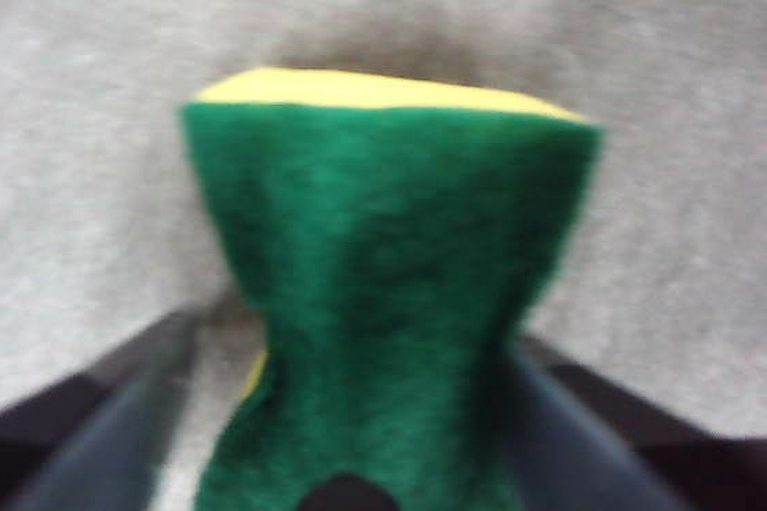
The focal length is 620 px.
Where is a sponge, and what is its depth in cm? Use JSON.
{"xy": [391, 212], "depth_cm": 10.2}
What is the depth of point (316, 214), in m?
0.104
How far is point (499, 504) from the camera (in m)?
0.113
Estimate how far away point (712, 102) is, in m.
0.125
